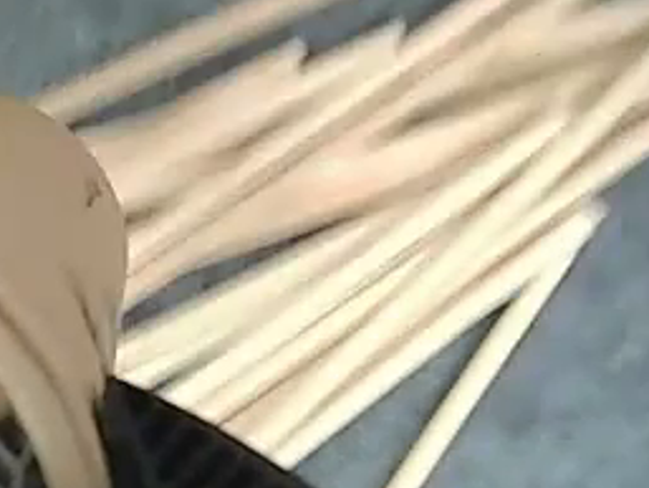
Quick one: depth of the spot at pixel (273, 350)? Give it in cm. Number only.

23.7

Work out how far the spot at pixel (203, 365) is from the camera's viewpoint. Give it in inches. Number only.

9.5

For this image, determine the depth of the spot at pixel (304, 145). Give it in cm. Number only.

23.6

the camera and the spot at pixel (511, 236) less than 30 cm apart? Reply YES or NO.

YES

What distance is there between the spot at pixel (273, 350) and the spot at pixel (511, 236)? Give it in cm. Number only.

5.3

